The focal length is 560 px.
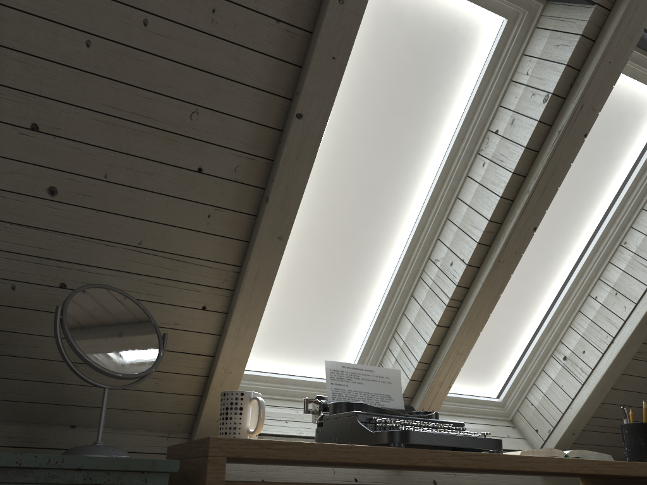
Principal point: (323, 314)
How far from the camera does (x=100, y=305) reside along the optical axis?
39.9 inches

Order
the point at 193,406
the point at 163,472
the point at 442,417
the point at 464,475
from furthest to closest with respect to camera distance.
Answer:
the point at 442,417 → the point at 464,475 → the point at 193,406 → the point at 163,472

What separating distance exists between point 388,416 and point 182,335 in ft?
1.67

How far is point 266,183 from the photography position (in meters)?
1.15

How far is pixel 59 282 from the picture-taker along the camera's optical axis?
44.8 inches

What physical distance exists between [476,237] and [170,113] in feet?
2.56

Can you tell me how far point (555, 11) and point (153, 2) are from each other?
887 millimetres

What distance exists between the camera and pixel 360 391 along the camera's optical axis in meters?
1.46

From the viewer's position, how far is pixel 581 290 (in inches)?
71.9

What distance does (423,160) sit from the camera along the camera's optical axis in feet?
4.95

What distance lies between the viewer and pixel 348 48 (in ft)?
3.35

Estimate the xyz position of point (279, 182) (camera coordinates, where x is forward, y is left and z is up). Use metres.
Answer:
(1.12, 0.09, 0.27)

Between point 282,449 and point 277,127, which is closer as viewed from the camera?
point 282,449

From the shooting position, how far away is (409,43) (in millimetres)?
1337

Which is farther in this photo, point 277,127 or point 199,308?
point 199,308

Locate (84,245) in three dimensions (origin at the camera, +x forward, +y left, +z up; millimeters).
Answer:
(1113, 479, 138)

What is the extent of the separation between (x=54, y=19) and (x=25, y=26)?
0.05 meters

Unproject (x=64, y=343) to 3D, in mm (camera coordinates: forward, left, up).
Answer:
(1212, 566, -64)

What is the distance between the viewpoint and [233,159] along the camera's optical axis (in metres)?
1.11

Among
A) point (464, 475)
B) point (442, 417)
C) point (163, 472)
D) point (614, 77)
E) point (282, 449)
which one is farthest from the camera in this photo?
point (442, 417)

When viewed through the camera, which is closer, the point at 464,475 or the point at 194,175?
the point at 194,175

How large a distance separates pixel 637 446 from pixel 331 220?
1.03 meters

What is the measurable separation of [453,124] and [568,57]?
0.34 metres
